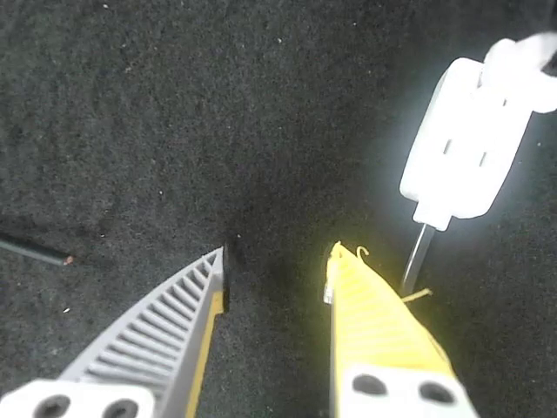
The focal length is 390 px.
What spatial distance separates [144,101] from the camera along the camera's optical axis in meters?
0.14

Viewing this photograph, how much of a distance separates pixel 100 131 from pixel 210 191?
0.04 meters

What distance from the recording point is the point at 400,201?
0.15 m

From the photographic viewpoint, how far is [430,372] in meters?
0.08

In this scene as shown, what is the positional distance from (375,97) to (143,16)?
0.09m

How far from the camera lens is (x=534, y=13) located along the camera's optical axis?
5.97 inches

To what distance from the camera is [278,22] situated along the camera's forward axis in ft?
0.48

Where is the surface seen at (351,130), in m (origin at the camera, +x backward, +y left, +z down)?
(-0.147, -0.031, -0.027)

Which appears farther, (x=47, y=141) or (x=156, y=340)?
(x=47, y=141)

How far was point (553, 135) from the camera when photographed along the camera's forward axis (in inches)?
5.94

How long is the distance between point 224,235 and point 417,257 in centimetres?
7.2

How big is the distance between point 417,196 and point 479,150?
0.081 feet

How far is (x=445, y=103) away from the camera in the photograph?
130 millimetres

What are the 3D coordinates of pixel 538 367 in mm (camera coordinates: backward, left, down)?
(-149, -102, 62)

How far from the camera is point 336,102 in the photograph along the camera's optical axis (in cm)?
14.7

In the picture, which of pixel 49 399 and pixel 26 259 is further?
pixel 26 259

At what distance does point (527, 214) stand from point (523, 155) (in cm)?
2.2

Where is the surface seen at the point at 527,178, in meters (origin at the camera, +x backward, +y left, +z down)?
(-0.150, -0.098, -0.009)

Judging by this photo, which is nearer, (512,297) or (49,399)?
(49,399)

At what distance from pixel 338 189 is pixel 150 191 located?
0.223ft

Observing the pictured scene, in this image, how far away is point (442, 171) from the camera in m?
0.13
